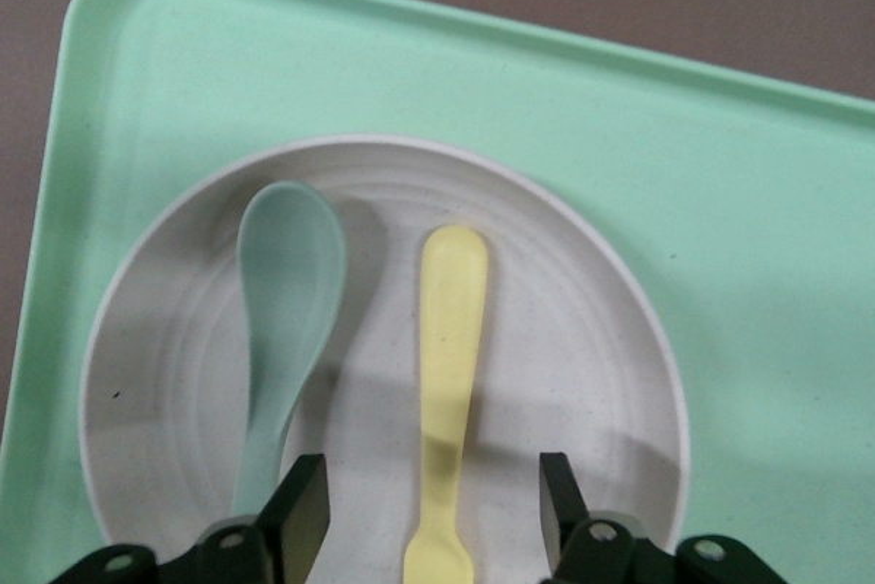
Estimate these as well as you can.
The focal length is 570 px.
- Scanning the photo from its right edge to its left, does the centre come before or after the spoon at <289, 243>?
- Before.
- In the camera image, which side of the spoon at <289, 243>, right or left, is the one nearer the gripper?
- Right.
